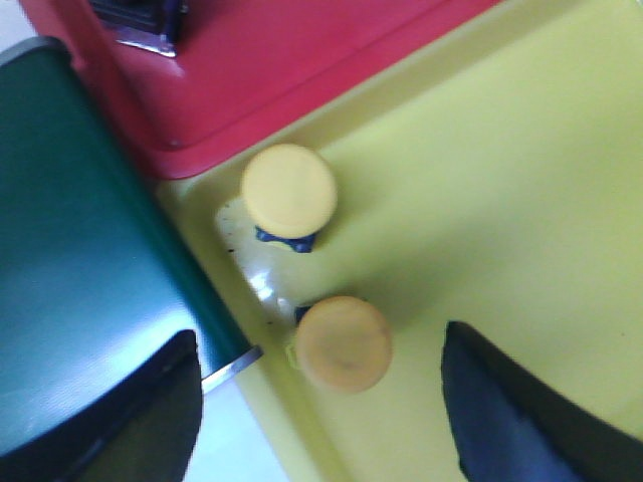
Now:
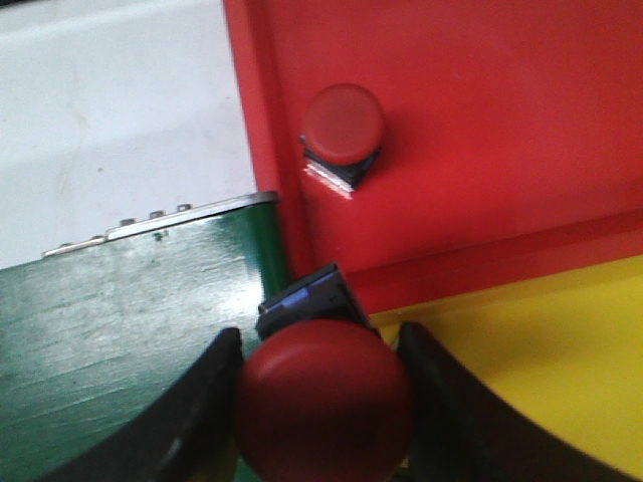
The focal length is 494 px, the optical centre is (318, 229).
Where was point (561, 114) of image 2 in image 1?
out of view
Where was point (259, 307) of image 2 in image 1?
moved
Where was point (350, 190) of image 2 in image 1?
[172, 54]
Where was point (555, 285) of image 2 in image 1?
[412, 92]
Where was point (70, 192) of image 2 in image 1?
out of view
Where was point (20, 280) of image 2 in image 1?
out of view
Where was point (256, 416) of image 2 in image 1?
moved
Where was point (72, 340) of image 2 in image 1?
out of view
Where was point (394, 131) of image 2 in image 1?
out of view
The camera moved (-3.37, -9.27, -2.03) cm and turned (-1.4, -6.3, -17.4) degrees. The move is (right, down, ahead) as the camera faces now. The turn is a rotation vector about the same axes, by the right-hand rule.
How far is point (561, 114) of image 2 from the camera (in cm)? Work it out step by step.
Same point in image 1: out of view, so can't triangulate
Depth by eye ~ 30.1 cm
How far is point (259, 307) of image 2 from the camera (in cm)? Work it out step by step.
Same point in image 1: it moved, so can't triangulate
Depth by eye ~ 11.6 cm
